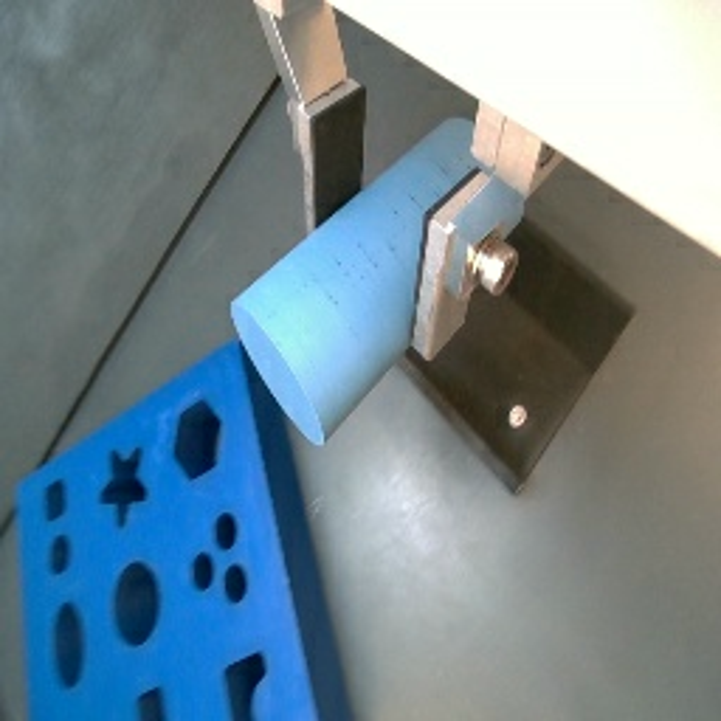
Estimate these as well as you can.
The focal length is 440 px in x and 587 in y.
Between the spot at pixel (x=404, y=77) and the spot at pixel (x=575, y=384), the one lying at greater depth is the spot at pixel (x=404, y=77).
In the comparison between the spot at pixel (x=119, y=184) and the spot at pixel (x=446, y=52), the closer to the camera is the spot at pixel (x=446, y=52).
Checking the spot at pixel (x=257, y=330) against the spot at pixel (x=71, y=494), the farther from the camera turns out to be the spot at pixel (x=71, y=494).
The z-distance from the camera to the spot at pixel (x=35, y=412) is 16.3 inches.
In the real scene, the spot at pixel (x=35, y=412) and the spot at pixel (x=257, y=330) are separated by 15.4 inches, point to point.
